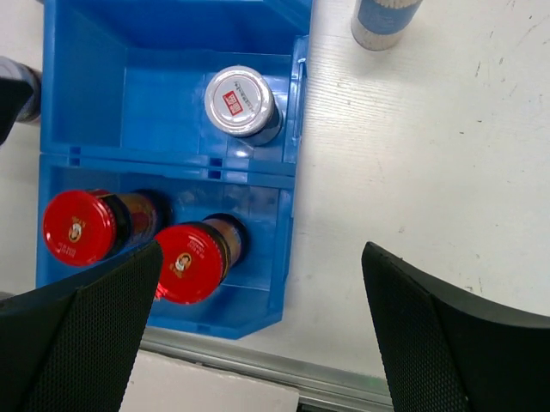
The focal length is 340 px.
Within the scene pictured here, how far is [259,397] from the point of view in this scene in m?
0.414

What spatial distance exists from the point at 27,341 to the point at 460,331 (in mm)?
91

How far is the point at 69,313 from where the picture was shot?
0.274ft

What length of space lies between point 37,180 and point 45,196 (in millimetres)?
155

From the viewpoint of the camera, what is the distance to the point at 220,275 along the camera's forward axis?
0.274 metres

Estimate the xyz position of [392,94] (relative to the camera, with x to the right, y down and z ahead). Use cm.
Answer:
(13.1, -13.0, 37.4)

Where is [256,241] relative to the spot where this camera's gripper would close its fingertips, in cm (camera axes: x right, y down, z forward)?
(-1.6, 2.0, 25.4)

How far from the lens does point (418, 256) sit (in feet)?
1.257

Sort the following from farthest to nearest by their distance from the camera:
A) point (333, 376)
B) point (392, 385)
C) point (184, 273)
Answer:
1. point (333, 376)
2. point (184, 273)
3. point (392, 385)

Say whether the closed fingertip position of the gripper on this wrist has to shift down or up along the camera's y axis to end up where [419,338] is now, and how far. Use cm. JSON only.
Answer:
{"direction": "down", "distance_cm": 1.8}

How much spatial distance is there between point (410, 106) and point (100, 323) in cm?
37.2

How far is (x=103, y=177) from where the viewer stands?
1.245 ft

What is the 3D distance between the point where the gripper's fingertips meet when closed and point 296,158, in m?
0.200

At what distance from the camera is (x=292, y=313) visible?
40.8 cm

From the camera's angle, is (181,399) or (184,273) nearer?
(184,273)

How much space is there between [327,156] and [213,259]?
19.0 cm

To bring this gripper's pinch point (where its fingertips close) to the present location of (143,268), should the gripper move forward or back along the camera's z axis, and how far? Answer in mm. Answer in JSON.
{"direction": "back", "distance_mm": 19}

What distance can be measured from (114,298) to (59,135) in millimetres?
281

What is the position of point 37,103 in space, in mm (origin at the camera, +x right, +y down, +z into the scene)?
(-248, -112, 347)

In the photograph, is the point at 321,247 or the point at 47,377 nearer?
the point at 47,377

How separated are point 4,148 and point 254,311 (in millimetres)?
396

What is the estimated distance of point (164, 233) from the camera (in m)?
0.274

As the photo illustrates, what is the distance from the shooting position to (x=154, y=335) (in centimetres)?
43.2

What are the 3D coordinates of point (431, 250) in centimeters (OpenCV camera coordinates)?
(17.8, 4.4, 38.1)

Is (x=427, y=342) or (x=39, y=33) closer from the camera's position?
(x=427, y=342)

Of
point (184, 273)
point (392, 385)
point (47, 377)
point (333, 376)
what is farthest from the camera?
point (333, 376)

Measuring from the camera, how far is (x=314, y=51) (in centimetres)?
38.1
